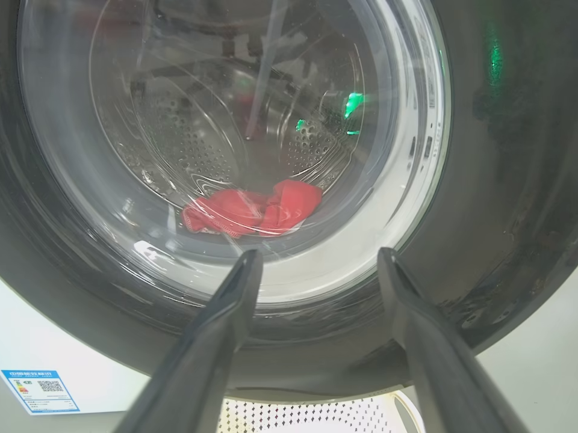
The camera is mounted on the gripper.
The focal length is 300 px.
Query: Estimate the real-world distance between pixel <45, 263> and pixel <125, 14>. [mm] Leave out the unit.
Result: 232
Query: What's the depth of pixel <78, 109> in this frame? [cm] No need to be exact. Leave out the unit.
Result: 28
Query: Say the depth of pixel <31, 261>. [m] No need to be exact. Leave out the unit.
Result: 0.28
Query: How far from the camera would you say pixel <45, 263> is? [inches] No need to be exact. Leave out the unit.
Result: 11
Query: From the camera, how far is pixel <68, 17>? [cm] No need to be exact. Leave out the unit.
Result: 24
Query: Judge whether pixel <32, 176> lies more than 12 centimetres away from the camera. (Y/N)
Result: Y
